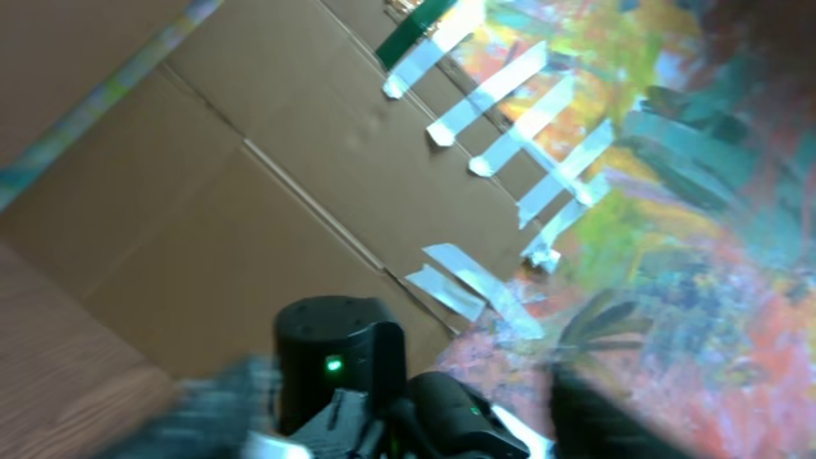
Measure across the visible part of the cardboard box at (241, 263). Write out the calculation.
Real size ~ 74.4 cm
Edges: (149, 356), (411, 94)
Apparent size = sqrt((411 - 149)**2 + (356 - 94)**2) = 371 px
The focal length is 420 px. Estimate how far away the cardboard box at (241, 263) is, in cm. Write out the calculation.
Depth = focal length * real size / apparent size = 420 * 74.4 / 371 = 84.2 cm
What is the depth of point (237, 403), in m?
0.088
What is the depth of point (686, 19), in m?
0.975
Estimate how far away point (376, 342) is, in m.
0.225
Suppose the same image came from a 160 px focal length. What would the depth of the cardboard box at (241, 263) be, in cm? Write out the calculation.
Depth = focal length * real size / apparent size = 160 * 74.4 / 371 = 32.1 cm
